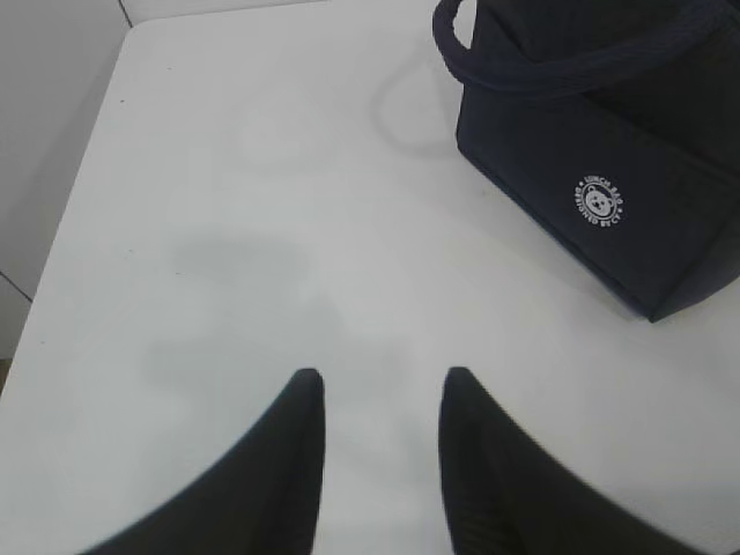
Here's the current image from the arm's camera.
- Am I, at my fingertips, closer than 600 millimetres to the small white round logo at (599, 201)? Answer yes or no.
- yes
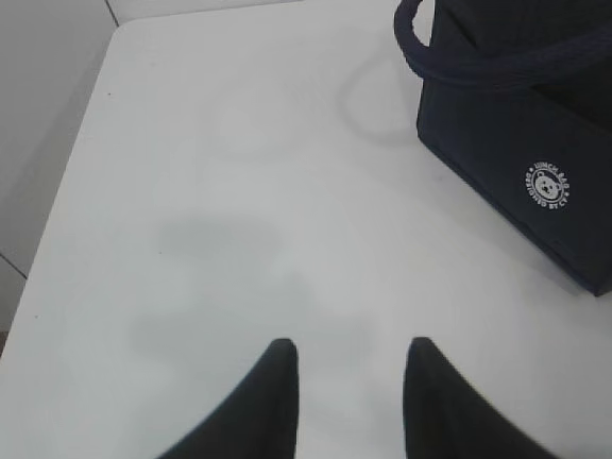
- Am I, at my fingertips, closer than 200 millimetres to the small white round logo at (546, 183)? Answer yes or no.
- no
